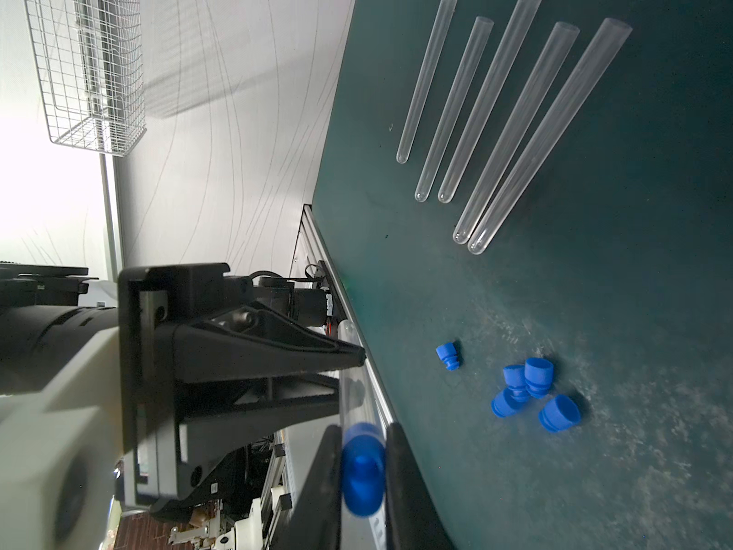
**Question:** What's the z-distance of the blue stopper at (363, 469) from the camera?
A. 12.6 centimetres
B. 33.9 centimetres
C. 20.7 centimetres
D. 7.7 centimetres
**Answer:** D

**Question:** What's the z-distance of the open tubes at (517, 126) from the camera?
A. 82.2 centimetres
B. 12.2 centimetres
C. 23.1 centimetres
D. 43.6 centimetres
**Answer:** C

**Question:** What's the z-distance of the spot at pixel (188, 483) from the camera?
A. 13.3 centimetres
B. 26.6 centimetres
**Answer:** A

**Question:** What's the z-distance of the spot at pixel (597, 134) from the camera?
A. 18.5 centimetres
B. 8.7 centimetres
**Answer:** A

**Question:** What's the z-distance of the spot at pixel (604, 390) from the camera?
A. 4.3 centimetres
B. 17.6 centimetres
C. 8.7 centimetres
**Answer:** B

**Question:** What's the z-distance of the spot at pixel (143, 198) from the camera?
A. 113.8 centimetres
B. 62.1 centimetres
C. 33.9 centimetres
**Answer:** B

